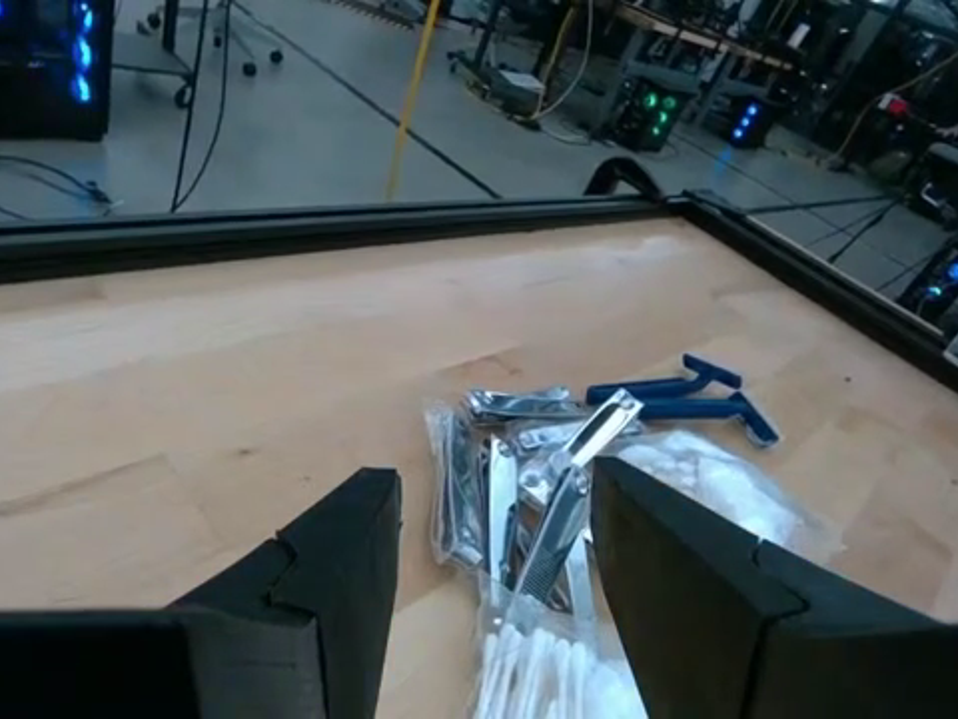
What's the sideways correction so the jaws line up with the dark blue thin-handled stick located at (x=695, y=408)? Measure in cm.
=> It comes to 13.9 cm right.
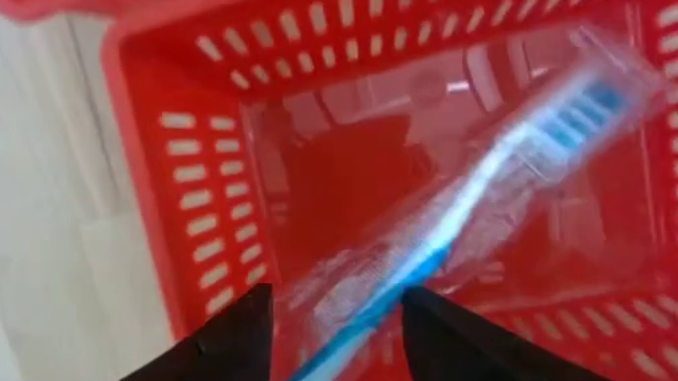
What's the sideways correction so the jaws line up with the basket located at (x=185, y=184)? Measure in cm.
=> It comes to 4.0 cm left.
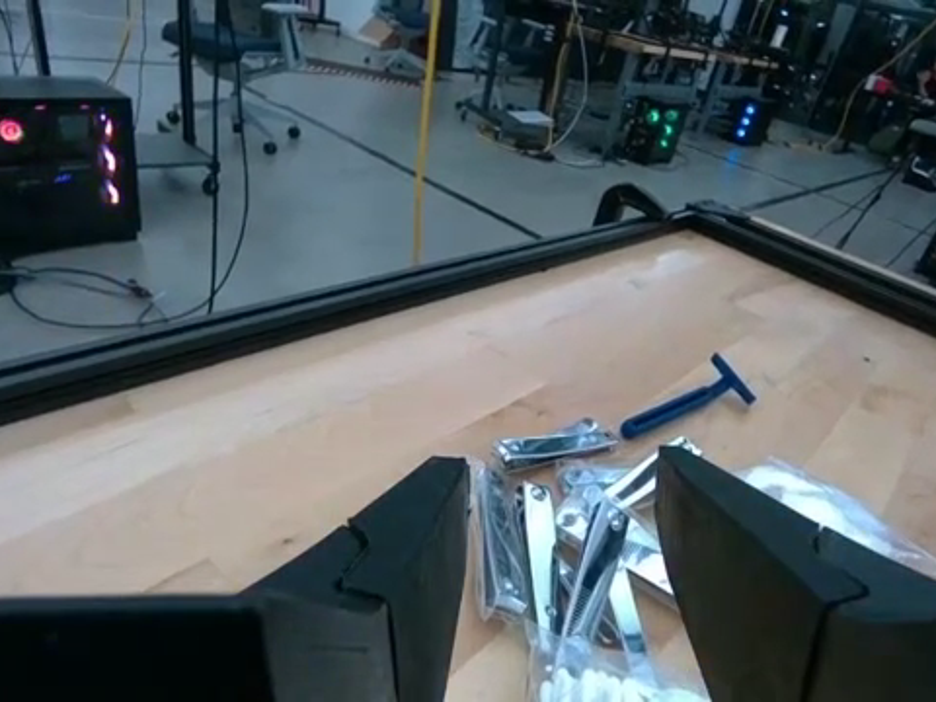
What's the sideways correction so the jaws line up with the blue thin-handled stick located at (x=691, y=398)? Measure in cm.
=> It comes to 10.8 cm right.
